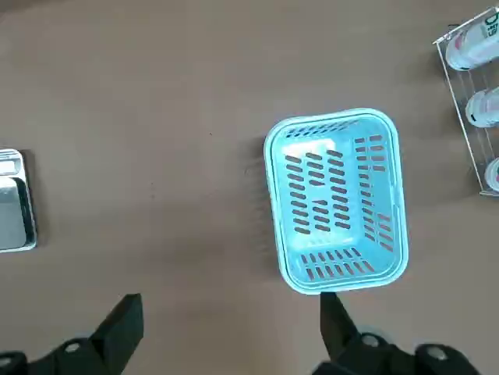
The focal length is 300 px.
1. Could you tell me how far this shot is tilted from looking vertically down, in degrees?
5
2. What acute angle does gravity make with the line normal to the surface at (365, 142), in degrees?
86
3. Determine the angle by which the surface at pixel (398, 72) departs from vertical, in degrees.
90
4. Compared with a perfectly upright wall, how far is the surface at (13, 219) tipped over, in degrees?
89
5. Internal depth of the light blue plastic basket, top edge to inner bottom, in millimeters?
147
